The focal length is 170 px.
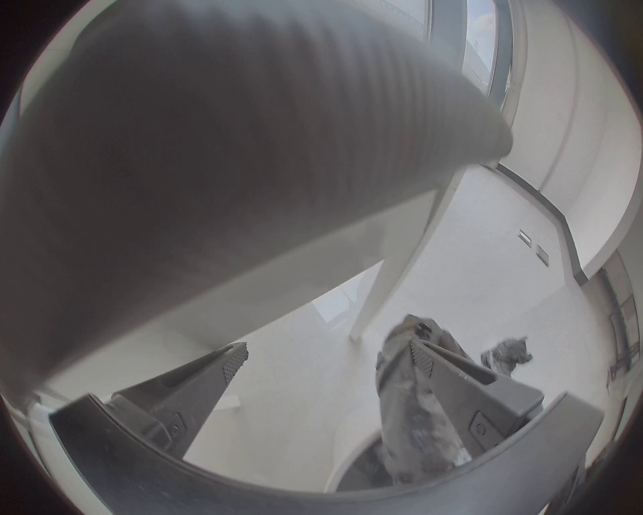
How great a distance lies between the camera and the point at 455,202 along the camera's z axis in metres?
0.811

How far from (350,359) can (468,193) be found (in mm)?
1245

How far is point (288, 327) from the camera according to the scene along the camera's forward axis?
42.1 cm

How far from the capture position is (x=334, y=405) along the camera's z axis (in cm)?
31.0

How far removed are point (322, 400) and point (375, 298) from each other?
27.8 cm

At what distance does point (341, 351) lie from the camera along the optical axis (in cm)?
38.7

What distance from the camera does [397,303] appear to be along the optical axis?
462 millimetres

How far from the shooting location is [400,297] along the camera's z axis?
475 millimetres

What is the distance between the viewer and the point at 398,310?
0.450m

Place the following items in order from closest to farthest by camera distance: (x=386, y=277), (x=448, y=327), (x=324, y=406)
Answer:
(x=386, y=277), (x=324, y=406), (x=448, y=327)

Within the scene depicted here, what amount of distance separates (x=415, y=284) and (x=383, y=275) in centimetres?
37.3

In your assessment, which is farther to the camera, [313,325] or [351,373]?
[313,325]

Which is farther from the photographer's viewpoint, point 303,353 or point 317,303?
point 317,303

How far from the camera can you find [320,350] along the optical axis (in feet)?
1.270

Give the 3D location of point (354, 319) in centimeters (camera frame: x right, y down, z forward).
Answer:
(8.5, 15.7, 43.7)

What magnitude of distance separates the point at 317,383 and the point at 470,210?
1101mm

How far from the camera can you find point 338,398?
319mm

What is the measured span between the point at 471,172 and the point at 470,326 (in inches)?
60.52

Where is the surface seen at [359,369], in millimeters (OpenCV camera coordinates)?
(88, 259, 359)

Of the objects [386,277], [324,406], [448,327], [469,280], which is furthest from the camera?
[469,280]

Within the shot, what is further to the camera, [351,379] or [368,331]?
[368,331]

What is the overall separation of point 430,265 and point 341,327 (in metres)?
0.382

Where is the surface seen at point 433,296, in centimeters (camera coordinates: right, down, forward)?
(34.4, 11.6, 47.0)
